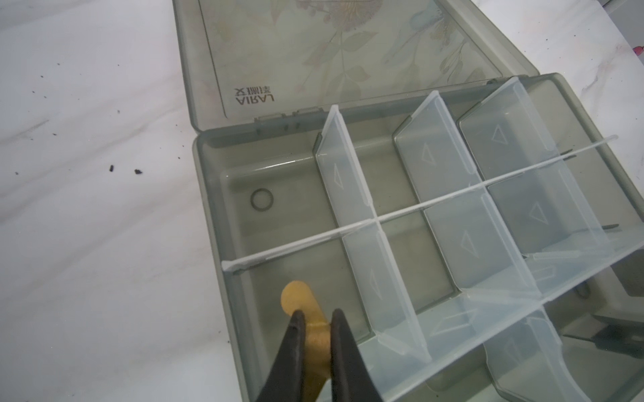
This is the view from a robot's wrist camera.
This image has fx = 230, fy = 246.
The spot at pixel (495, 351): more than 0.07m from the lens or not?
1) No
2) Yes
2
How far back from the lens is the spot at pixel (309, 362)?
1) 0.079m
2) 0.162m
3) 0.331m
1
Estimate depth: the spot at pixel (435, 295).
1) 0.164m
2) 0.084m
1
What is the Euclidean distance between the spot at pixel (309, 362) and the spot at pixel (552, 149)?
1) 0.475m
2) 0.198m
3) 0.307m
2
